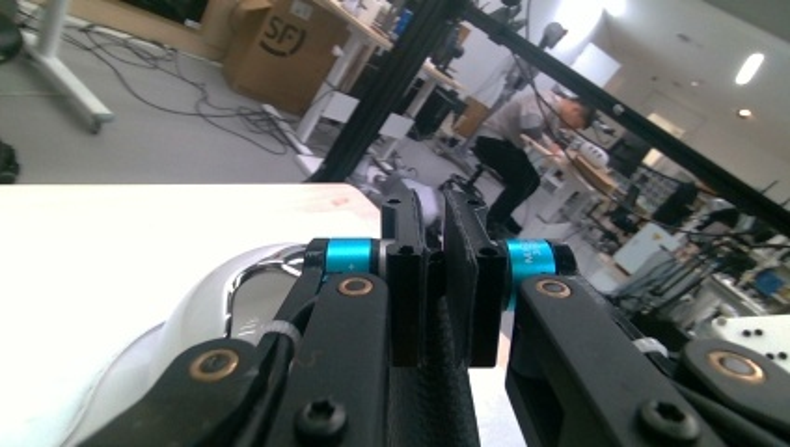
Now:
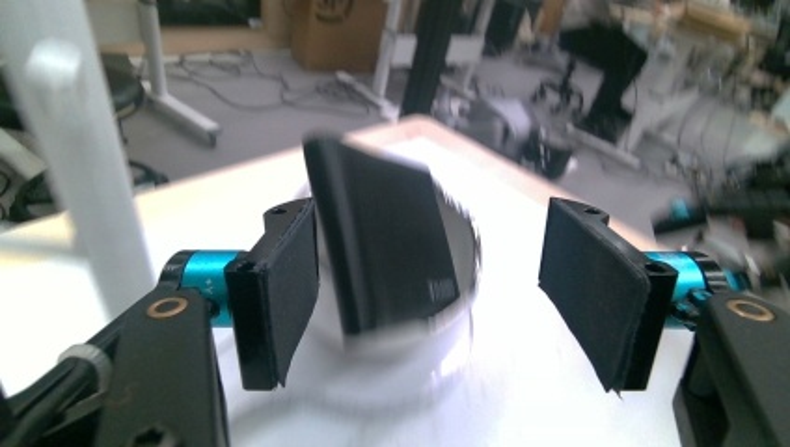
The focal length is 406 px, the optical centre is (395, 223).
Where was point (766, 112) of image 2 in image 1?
[609, 256]
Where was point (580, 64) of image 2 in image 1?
[485, 173]
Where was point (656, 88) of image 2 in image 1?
[542, 214]
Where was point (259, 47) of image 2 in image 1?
[189, 50]
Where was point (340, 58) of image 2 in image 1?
[271, 91]
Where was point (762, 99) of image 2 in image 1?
[608, 245]
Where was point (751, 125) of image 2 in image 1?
[600, 264]
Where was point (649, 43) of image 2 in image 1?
[543, 174]
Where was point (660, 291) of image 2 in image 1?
on the gripper
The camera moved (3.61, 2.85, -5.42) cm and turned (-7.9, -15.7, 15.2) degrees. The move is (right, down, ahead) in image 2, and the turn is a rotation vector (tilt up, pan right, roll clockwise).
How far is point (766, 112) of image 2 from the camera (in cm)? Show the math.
In image 1: (609, 256)
Lens distortion: small
Corrected for the turn = (609, 256) rotated by (7.9, 15.7, -15.2) degrees = (775, 114)
Parallax in x = 775 − 766 = 9 px, too small to triangulate
Depth ≈ 316.2 cm
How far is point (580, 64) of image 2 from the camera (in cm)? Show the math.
In image 1: (485, 173)
Lens distortion: small
Corrected for the turn = (485, 173) rotated by (7.9, 15.7, -15.2) degrees = (589, 65)
Parallax in x = 589 − 580 = 9 px, too small to triangulate
Depth ≈ 278.0 cm
